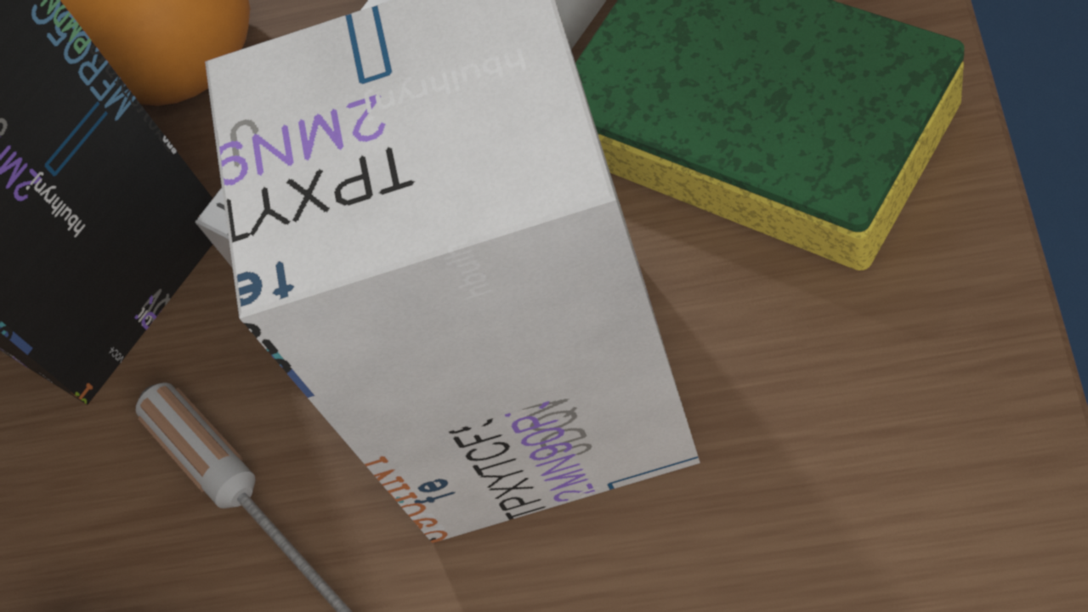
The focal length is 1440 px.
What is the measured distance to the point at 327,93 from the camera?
0.290m

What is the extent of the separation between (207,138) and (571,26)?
0.403 ft

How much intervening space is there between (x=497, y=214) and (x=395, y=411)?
6.6 cm

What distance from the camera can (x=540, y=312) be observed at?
29.3 cm

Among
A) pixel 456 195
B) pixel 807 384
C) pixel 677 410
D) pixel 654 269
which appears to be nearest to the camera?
pixel 456 195

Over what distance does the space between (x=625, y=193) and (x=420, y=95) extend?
14.5 centimetres

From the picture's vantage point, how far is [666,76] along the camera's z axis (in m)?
0.404

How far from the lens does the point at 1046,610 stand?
1.118 feet

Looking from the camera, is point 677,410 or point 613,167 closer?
point 677,410

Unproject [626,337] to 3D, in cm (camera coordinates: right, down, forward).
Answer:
(1.8, 0.7, 31.0)

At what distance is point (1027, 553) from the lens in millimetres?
348

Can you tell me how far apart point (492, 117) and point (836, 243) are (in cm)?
13.9

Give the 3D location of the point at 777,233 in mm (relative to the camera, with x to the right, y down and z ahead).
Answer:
(64, -20, 398)

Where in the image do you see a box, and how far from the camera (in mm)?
(445, 257), 268 mm

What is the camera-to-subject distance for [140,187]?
40.6cm

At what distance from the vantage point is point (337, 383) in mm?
299

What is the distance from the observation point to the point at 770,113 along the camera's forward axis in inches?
15.38

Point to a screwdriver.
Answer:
(214,467)
